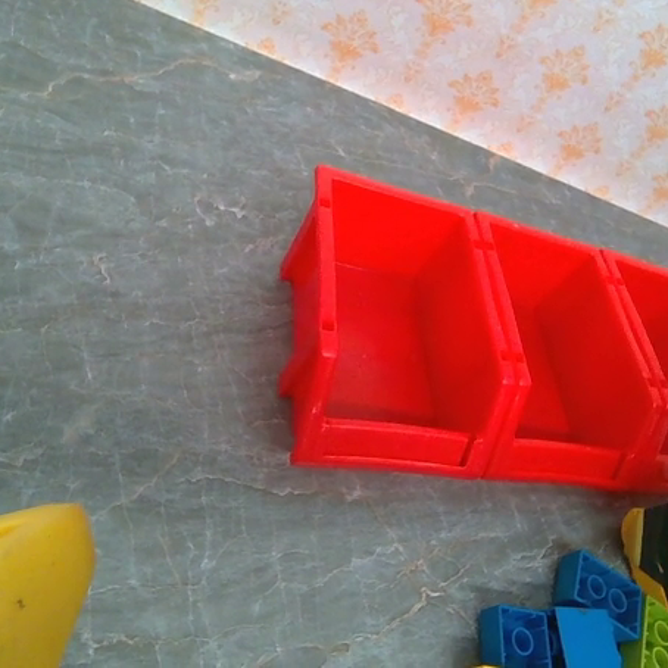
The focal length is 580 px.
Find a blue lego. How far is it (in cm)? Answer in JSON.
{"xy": [587, 583], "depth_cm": 34.7}
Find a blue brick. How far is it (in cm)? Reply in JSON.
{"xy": [587, 645], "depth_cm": 31.5}
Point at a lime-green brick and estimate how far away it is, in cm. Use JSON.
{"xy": [651, 645], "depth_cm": 34.5}
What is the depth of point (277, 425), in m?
0.34
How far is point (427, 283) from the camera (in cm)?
43.6
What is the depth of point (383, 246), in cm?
42.3
